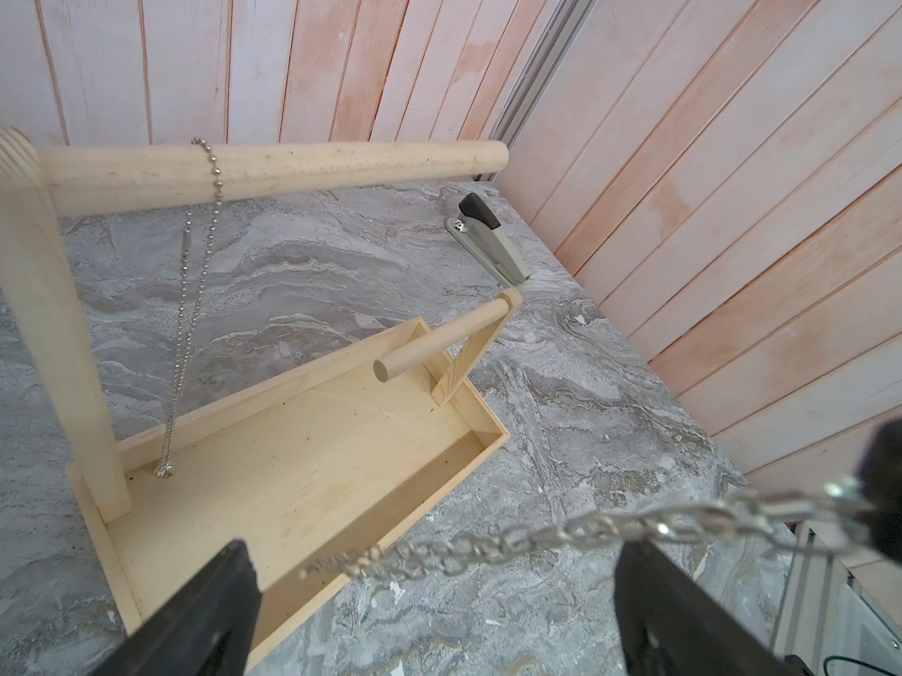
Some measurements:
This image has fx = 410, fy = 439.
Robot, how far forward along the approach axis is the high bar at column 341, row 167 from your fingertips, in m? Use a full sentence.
Moving straight along its axis, the tool tip reaches the level of the high bar at column 341, row 167 after 0.115 meters.
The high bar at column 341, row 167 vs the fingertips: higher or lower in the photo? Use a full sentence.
The high bar at column 341, row 167 is higher in the photo.
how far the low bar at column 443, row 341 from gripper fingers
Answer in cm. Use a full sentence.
The distance separating the low bar at column 443, row 341 from the fingertips is 18.1 centimeters.
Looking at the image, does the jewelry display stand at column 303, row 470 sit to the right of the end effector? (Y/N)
N
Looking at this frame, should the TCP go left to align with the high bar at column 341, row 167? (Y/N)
Y
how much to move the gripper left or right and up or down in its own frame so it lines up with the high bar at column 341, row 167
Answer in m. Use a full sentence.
To center the high bar at column 341, row 167 on the tool axis, the gripper moves 0.038 meters left and 0.064 meters up.
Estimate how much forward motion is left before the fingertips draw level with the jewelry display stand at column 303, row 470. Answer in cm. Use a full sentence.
Counting only the direction the gripper points, the jewelry display stand at column 303, row 470 is ahead of the jaw tips by 17.9 centimeters.
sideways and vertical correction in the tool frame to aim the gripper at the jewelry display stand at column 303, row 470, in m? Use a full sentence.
In the gripper's own frame, pointing the fingers straight at the jewelry display stand at column 303, row 470 calls for a shift of 0.105 meters left and 0.161 meters down.
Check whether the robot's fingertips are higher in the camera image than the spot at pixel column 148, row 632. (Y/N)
Y.
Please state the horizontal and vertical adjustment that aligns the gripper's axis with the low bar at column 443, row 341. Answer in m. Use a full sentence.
In the tool frame, pointing the fingers straight at the low bar at column 443, row 341 calls for a shift of 0.005 meters right and 0.048 meters down.
